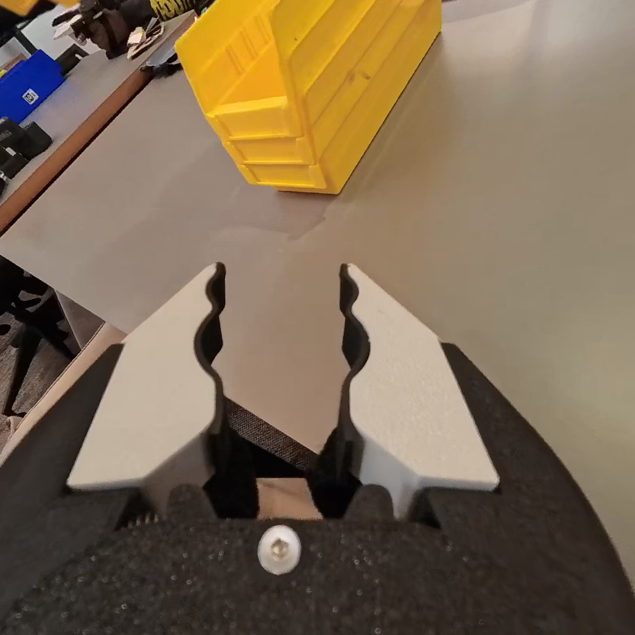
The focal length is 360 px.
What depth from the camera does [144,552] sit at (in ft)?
0.160

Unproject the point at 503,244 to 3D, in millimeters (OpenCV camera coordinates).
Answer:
(122, -49, 249)

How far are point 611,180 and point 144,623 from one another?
315 mm

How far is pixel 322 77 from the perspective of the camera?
25.7cm

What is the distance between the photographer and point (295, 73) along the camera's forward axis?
0.773 feet

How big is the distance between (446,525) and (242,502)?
0.207 metres

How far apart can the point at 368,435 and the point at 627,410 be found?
6.86 inches

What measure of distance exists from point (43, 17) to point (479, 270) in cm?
421.0

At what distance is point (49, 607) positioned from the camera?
4.3 centimetres

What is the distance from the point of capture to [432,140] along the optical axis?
1.069ft

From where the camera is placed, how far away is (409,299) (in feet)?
0.834

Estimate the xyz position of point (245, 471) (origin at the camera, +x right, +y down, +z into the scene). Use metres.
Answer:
(-0.050, 0.104, 0.243)

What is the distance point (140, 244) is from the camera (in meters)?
0.431

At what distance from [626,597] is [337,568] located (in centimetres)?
3.9

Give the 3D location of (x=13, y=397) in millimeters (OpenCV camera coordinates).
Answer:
(-1153, 301, 1263)

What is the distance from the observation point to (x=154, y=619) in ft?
0.142

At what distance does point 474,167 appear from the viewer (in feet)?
0.961
